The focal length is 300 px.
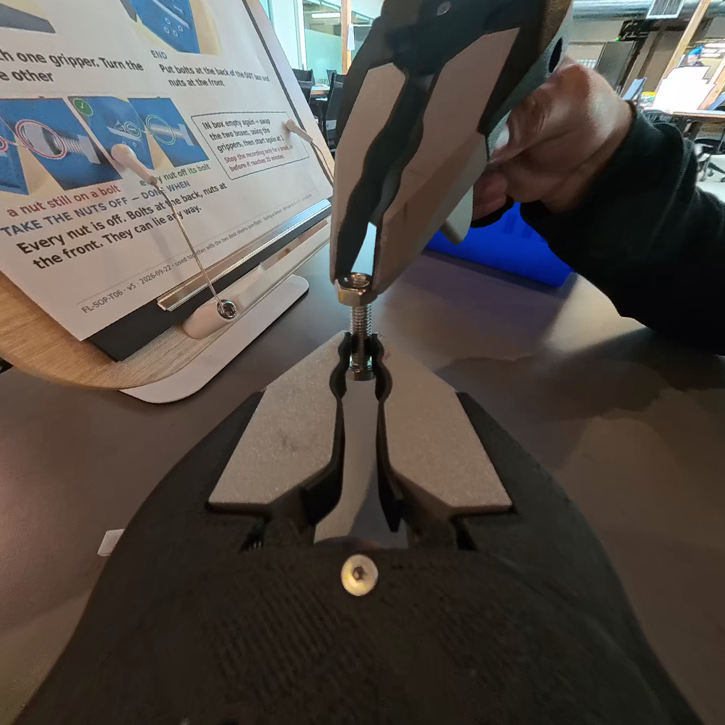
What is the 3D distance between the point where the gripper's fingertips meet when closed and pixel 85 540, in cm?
19.0

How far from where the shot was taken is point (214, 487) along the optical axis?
68 millimetres

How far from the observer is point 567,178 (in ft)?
0.647

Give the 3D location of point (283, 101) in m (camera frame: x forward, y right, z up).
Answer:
(0.285, -0.074, 0.245)

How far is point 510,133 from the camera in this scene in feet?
0.452

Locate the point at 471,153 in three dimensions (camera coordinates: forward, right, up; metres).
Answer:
(0.107, 0.038, 0.074)

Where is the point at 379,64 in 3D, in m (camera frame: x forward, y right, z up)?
(0.140, 0.008, 0.137)

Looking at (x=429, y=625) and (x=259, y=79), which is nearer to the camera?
(x=429, y=625)

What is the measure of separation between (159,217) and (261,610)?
0.197m

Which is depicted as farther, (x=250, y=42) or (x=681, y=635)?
(x=250, y=42)

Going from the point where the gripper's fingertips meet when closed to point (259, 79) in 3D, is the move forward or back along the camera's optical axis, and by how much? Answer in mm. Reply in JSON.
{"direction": "forward", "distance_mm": 107}

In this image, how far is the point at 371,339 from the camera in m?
0.127

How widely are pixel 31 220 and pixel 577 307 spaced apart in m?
0.462

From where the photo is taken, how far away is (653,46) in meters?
4.955

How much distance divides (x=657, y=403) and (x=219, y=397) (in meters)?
0.364

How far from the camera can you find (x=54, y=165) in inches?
5.29

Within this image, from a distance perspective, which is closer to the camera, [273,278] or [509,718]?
[509,718]

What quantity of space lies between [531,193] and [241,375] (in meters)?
0.256

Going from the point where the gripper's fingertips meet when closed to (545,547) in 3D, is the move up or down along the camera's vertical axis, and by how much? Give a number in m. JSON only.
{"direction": "down", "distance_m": 0.049}

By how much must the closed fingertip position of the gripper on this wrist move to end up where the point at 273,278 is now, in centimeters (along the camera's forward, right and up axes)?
(5.3, -6.0, 4.2)

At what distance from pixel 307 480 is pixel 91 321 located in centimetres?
13.4

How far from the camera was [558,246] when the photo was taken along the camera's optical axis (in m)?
0.244

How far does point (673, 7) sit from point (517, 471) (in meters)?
8.587

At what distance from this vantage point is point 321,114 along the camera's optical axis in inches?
131.82

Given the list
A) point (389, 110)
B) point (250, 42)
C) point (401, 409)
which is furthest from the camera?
point (250, 42)

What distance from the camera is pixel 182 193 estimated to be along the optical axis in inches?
7.21

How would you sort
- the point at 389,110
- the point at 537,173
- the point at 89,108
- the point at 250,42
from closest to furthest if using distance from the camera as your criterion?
1. the point at 389,110
2. the point at 89,108
3. the point at 537,173
4. the point at 250,42
